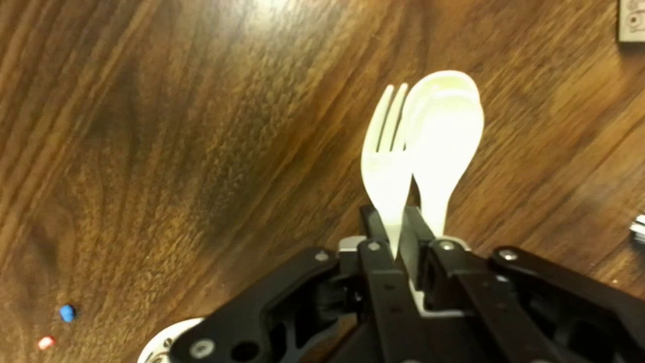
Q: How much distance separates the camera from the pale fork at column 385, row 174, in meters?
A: 0.179m
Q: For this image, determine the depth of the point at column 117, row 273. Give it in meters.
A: 0.208m
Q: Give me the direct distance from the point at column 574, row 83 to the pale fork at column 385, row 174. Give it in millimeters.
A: 107mm
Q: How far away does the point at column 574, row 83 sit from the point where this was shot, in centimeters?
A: 18.7cm
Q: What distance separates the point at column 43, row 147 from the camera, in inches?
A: 7.1in
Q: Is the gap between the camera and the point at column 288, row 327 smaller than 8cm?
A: No
